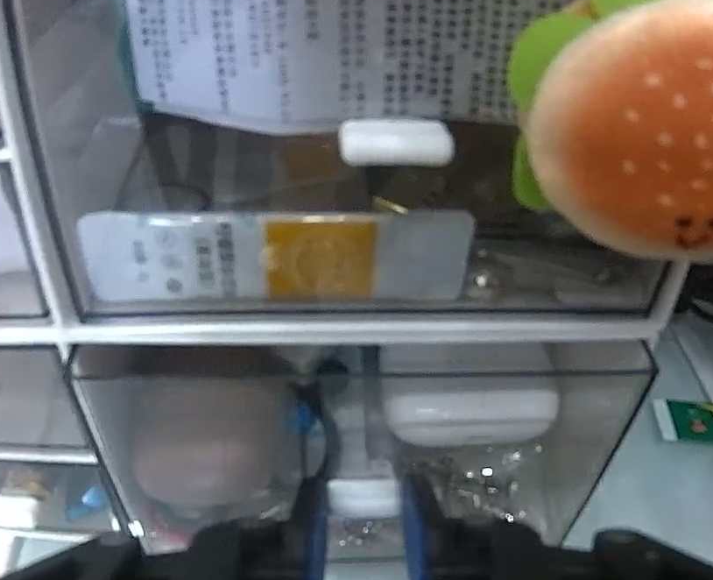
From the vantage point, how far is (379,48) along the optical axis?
6.07 inches

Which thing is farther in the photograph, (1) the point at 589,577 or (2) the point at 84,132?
(2) the point at 84,132

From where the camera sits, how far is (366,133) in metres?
0.156

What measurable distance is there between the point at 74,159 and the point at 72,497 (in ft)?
0.447

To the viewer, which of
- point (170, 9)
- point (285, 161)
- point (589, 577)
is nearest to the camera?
point (589, 577)

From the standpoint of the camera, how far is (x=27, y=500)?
0.226 meters

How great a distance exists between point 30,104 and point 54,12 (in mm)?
26

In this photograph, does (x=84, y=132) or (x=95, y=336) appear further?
(x=95, y=336)

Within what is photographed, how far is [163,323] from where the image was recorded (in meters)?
0.193

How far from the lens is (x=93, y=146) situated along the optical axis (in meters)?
0.165

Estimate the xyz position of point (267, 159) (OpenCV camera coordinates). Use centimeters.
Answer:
(-2.4, -3.6, 17.5)

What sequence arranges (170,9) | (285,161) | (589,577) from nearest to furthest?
1. (589,577)
2. (170,9)
3. (285,161)

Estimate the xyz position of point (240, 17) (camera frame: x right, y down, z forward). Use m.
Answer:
(-0.028, -0.067, 0.149)

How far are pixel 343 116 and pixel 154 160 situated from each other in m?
0.054

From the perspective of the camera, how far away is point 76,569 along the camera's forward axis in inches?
3.07

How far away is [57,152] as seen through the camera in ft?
0.530

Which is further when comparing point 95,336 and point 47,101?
point 95,336

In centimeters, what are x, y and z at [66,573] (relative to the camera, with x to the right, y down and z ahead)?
(-4.0, 3.8, 7.7)

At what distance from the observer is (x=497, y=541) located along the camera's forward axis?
3.50 inches

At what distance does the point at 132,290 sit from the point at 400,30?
0.356ft

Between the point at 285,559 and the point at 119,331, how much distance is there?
0.124 meters

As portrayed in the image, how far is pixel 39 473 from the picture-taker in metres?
0.236

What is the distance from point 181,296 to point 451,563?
0.128m
